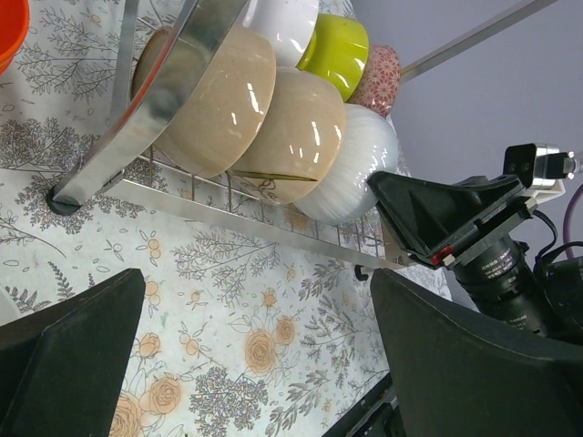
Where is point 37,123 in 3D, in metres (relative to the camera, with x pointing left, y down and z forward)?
(0.187, -0.070, 0.275)

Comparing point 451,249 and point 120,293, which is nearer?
point 120,293

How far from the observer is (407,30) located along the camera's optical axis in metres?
0.794

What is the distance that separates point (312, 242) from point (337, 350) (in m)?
0.130

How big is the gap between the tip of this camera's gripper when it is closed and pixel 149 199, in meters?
0.172

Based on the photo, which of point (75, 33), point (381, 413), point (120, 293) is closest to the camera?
point (120, 293)

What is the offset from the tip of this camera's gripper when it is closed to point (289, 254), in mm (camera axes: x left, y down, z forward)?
(-9, 20, 293)

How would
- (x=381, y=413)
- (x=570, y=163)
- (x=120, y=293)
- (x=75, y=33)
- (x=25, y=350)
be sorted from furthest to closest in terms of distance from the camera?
(x=381, y=413)
(x=570, y=163)
(x=75, y=33)
(x=120, y=293)
(x=25, y=350)

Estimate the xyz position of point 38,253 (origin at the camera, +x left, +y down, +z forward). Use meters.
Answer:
(0.172, 0.024, 0.253)

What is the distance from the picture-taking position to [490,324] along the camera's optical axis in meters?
0.092

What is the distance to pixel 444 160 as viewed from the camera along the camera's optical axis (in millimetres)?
790

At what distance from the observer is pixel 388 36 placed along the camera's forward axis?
0.818 m

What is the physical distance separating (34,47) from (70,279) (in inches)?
7.20

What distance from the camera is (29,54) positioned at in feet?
0.933

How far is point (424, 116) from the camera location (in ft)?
2.624

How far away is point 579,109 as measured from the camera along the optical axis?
656mm

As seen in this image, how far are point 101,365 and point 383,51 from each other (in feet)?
1.414

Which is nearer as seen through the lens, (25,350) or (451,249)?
(25,350)

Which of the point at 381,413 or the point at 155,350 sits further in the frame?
the point at 381,413

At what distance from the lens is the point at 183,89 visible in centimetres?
18.0

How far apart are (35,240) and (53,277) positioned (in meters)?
0.027

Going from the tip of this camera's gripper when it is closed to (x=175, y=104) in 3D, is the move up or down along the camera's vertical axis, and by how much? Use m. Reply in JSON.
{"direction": "up", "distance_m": 0.075}

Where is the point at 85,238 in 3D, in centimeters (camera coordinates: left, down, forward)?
(15.2, 1.5, 27.8)

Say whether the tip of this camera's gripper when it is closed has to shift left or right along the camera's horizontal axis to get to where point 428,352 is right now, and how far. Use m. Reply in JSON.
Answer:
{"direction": "right", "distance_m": 0.047}

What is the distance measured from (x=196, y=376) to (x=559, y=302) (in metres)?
0.306

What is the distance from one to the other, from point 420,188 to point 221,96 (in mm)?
187

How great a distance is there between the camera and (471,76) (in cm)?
74.0
